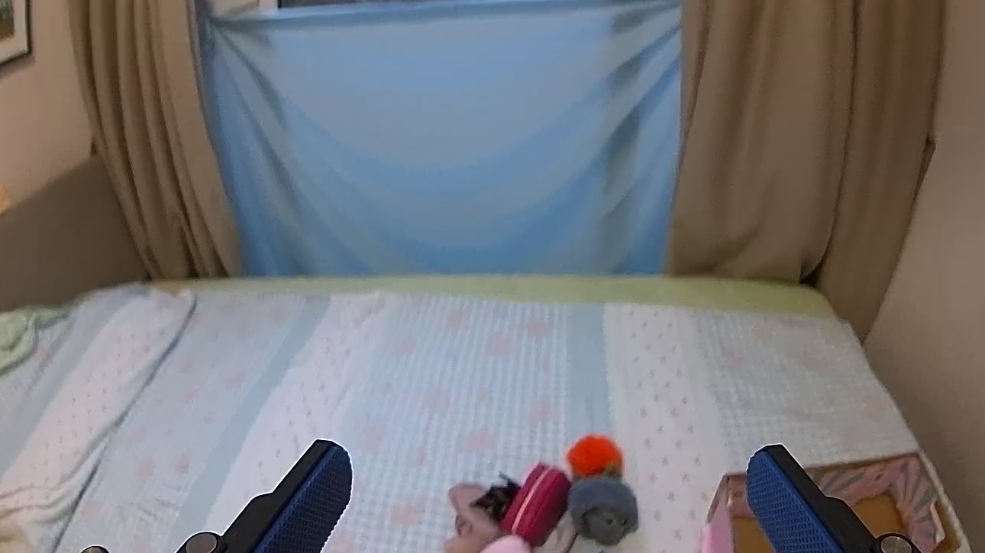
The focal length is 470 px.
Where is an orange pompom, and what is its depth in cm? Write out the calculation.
Pixel: (595, 454)
Endpoints: (565, 457), (621, 454)
Apparent span = sqrt((621 - 565)^2 + (457 - 454)^2) = 56 px
Physical span: about 7.4 cm
Distance from the camera = focal length * physical span / apparent span = 470 * 7.4 / 56 = 62.1 cm
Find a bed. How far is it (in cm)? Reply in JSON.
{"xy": [414, 380], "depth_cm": 76.2}
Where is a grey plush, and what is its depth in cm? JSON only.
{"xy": [602, 508], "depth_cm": 51.4}
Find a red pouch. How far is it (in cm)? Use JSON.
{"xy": [536, 503], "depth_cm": 52.1}
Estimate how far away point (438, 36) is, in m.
0.893
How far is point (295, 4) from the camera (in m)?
0.855
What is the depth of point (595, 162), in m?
1.074
